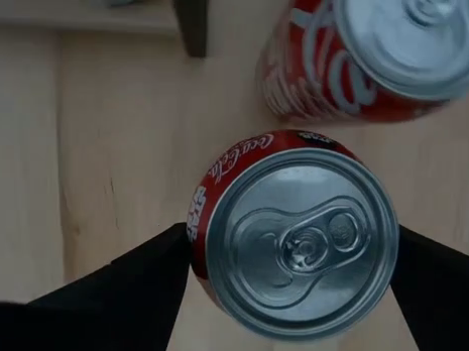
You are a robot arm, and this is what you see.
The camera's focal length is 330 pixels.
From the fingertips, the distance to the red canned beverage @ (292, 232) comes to 0.7 inches.
